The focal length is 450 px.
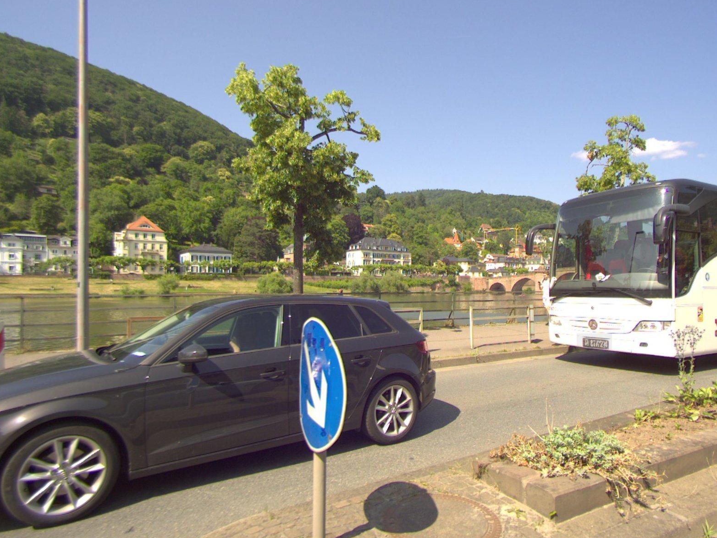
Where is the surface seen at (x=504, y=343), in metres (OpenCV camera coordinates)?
(3.55, 1.75, 10.85)

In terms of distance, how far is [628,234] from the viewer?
1081cm

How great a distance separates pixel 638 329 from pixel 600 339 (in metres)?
0.76

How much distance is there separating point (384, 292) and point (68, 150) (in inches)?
329

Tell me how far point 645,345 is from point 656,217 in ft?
6.89

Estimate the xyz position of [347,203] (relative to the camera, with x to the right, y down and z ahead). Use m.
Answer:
(-0.26, -1.48, 10.64)

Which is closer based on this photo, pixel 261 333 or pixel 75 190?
pixel 261 333

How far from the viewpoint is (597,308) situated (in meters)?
8.17

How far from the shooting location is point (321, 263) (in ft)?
39.9

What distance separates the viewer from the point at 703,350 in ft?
25.5

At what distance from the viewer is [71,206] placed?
630 centimetres

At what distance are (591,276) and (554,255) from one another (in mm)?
1118

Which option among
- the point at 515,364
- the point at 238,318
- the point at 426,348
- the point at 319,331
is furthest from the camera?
the point at 515,364

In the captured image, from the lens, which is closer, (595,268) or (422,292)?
(595,268)

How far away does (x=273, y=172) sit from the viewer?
33.5 feet

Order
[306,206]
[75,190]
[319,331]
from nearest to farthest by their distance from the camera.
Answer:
[319,331], [75,190], [306,206]

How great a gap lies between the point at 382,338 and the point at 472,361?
5129mm

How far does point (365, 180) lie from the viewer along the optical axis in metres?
10.9

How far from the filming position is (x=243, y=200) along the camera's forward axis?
36.2 feet

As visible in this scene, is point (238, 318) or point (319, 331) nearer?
point (319, 331)

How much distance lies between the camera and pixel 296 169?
9815 mm

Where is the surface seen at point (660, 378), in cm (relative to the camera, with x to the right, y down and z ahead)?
(493, 171, 711)

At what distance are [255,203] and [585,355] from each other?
8371 millimetres
